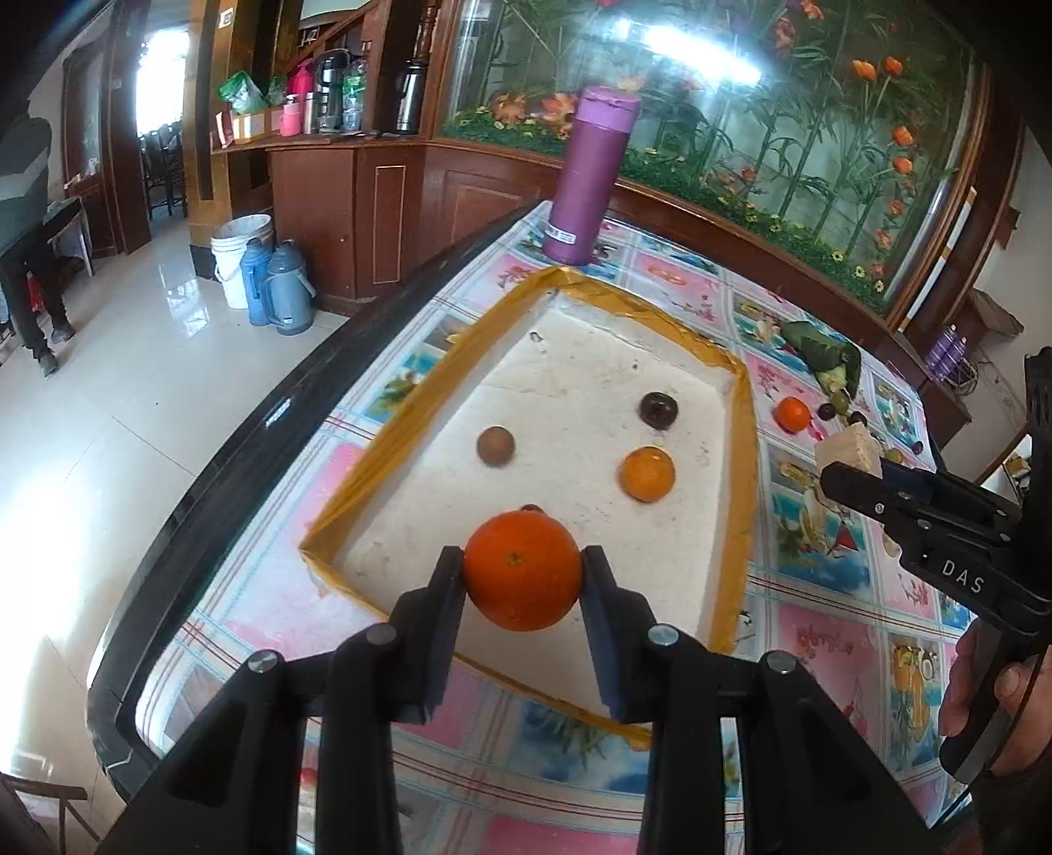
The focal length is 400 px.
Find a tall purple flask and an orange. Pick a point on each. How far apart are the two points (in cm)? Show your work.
Tall purple flask: at (604, 120), depth ≈ 29.7 cm
Orange: at (520, 559), depth ≈ 10.2 cm
Gap in the image plane ≈ 37.2 cm
Depth gap = 29.7 - 10.2 = 19.5 cm
Total distance = sqrt(gap in the image plane^2 + depth gap^2) = sqrt(37.2^2 + 19.5^2) = 42.0 cm
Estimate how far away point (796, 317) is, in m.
0.480
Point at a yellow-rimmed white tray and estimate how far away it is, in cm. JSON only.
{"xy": [560, 363], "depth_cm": 29.7}
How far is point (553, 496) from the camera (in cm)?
22.5
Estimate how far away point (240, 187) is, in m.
1.210
